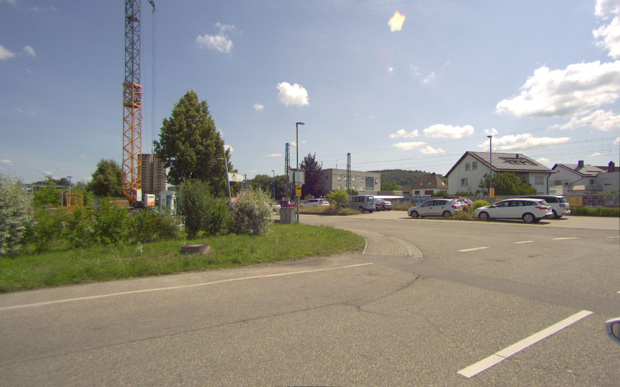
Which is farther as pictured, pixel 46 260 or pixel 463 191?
pixel 463 191

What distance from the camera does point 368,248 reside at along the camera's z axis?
10310 millimetres

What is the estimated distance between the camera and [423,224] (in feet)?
63.2

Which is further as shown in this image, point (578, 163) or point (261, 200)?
point (578, 163)

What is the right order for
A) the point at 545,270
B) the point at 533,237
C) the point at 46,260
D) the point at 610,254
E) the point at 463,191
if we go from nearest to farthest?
the point at 545,270 < the point at 46,260 < the point at 610,254 < the point at 533,237 < the point at 463,191

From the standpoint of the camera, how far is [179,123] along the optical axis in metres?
28.0

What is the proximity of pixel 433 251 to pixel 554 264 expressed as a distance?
3101 millimetres

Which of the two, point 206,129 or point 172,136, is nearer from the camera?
point 172,136

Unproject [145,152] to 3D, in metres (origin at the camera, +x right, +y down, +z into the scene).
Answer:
(-20.55, -5.13, 39.07)

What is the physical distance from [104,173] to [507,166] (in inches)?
2528

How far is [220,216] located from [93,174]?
45.3 meters

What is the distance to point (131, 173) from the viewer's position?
116ft

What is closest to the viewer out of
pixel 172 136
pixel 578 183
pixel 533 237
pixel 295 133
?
pixel 533 237

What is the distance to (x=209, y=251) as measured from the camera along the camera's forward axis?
8.89 m

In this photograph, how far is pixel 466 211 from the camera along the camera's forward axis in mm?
23008

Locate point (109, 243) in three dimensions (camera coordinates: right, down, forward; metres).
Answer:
(-6.88, 1.54, 10.77)

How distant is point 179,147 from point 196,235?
18790 mm

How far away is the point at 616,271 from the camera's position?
685 centimetres

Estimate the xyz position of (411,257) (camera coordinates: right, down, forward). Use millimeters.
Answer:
(2805, 1695, 9011)

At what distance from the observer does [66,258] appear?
8199 mm

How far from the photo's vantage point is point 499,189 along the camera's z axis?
4740 centimetres

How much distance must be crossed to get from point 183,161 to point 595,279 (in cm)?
2785

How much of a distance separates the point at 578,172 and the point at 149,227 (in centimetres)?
7520
